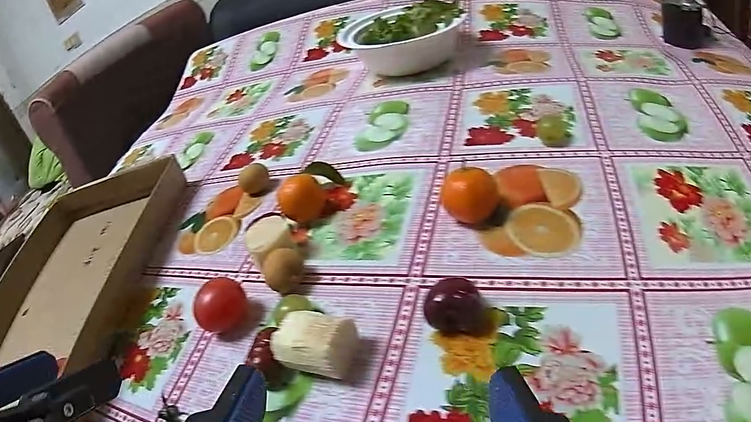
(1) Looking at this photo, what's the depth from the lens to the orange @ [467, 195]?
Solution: 24.1 centimeters
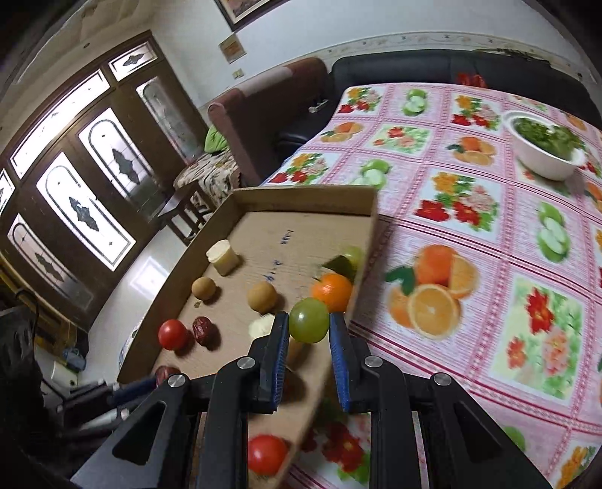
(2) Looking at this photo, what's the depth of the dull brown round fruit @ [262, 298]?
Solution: 19.6 centimeters
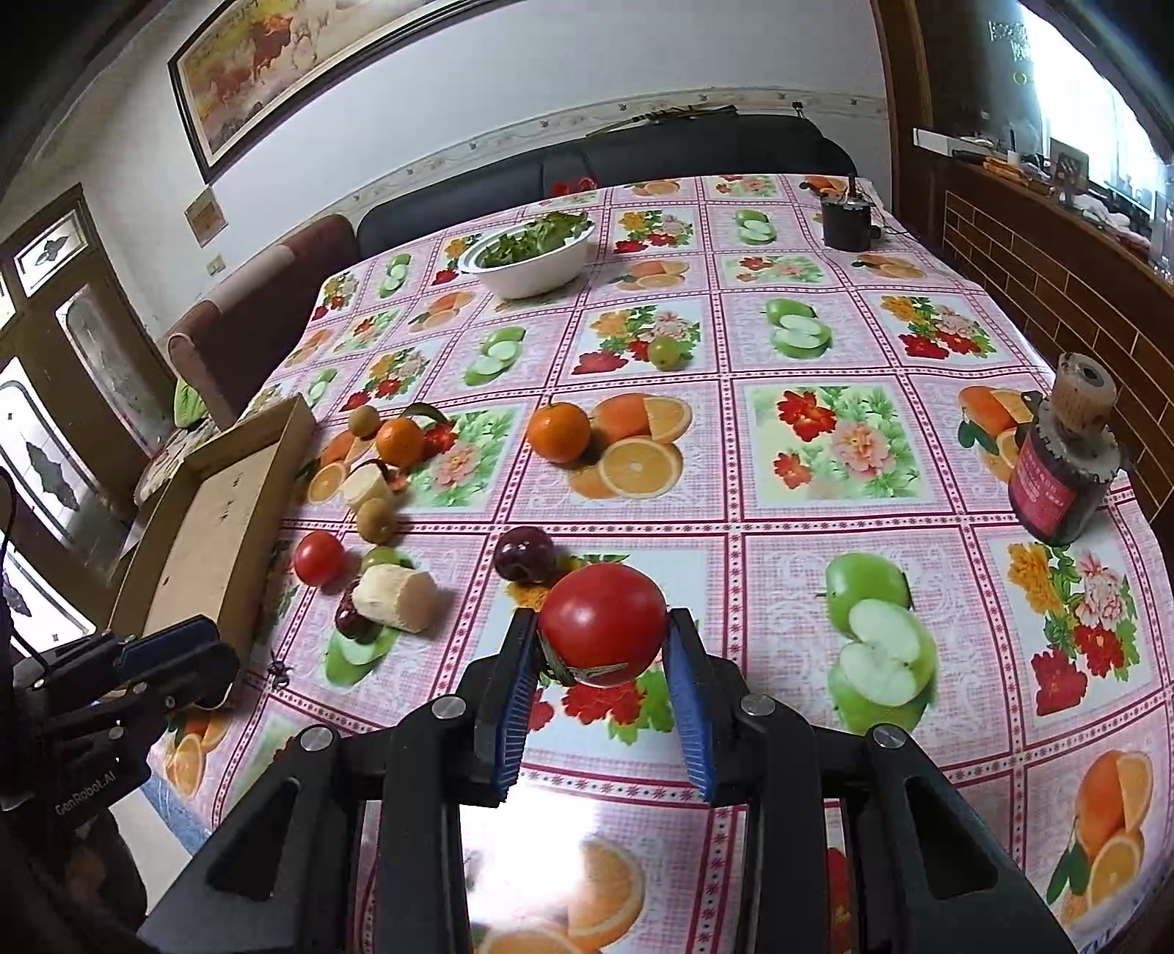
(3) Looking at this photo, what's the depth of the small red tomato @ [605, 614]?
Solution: 10.5 centimeters
